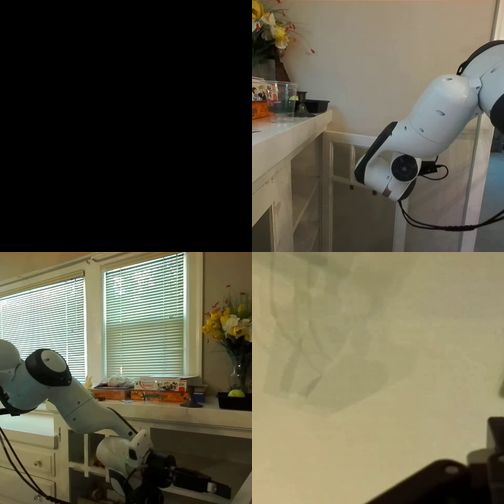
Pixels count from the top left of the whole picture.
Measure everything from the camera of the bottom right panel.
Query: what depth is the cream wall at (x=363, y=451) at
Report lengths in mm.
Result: 488 millimetres.
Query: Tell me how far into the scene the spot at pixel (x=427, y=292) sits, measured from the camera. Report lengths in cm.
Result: 42.0 centimetres.
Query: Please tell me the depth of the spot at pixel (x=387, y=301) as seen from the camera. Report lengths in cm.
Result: 44.0 centimetres.
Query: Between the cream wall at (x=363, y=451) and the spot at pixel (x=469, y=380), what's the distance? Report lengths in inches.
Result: 6.5 inches.
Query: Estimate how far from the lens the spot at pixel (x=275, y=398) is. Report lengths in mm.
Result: 527 millimetres.
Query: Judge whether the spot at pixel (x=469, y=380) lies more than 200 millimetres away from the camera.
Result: Yes.
